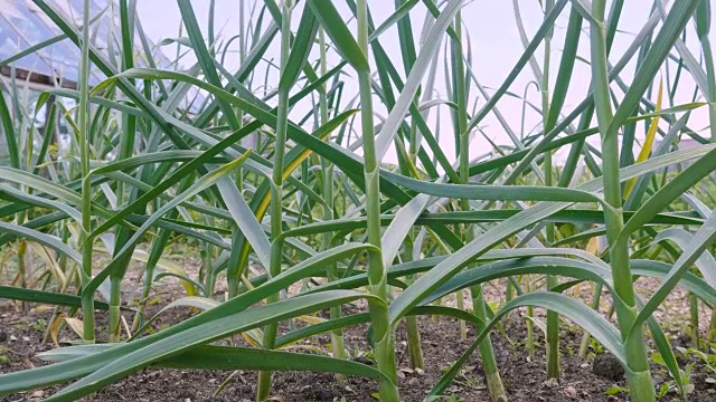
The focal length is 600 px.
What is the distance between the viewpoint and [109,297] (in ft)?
2.53

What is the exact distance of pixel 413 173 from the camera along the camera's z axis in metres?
0.69

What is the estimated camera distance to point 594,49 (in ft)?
1.37

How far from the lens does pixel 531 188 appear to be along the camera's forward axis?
43 cm

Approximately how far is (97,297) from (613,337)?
140 cm

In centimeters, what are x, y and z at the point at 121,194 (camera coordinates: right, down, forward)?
(-38, -1, 97)

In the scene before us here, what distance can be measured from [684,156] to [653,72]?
13 cm

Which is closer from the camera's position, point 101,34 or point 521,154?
point 521,154

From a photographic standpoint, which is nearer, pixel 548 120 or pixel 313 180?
pixel 548 120

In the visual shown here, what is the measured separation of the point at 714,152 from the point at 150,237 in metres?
2.43

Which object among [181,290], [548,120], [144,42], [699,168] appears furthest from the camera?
[181,290]

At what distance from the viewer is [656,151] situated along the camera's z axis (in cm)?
72

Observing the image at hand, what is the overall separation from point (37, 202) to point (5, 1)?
3985 mm

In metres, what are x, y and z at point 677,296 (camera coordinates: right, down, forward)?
(0.85, 0.26, 1.60)

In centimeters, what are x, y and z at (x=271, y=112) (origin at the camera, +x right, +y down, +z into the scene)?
(-9, -9, 62)

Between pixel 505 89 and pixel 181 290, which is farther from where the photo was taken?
pixel 181 290

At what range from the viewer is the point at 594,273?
1.43ft

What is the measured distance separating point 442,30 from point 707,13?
0.83ft

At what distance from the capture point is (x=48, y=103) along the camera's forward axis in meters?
4.28

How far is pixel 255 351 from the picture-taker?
1.36 ft

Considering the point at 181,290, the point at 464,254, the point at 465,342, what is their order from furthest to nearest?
1. the point at 181,290
2. the point at 465,342
3. the point at 464,254

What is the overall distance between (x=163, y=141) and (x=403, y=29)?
1.69ft

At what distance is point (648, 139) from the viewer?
601mm
